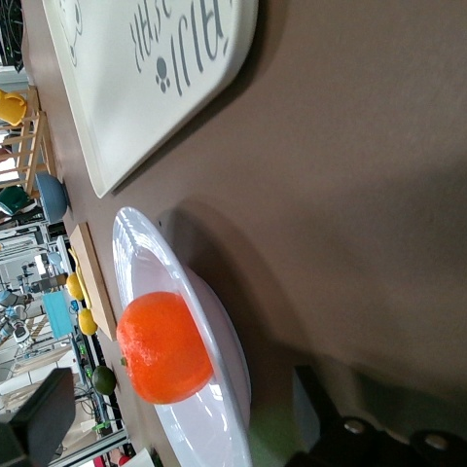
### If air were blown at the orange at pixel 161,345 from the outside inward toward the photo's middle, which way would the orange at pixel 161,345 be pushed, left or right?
right

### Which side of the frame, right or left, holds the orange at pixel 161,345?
left

